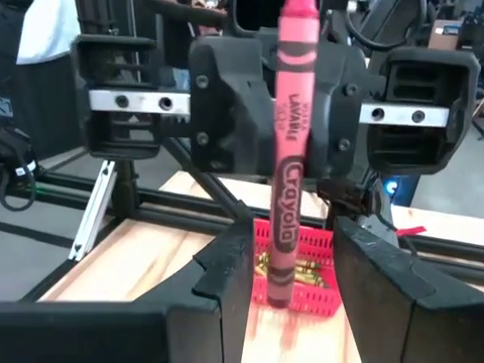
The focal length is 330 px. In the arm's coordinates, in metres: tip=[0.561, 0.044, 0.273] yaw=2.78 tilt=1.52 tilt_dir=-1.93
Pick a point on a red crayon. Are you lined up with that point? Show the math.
Red crayon: pixel (298, 26)
Spot straight below the gripper: (300, 234)
Gap right in the image ≈ -0.009 m
Gap up in the image ≈ -0.018 m, after correcting for the viewing angle (in raw pixels, the point is above the landing spot)
Image right, in the arm's axes = (cos(yaw), sin(yaw)) = (cos(2.78), sin(2.78)) = (-0.935, 0.354)
Image up, in the arm's axes = (-sin(yaw), cos(yaw)) = (-0.354, -0.935)
Move = gap right × image right + gap up × image up = -0.009 × (-0.935, 0.354) + (-0.018) × (-0.354, -0.935) = (0.015, 0.014) m
Target = tip + move = (0.561, 0.044) + (0.015, 0.014) = (0.576, 0.058) m
Distance to move = √(0.015² + 0.014²) = 0.021 m
Lined up (within 0.02 m)? 0.021 ≥ 0.02, so no
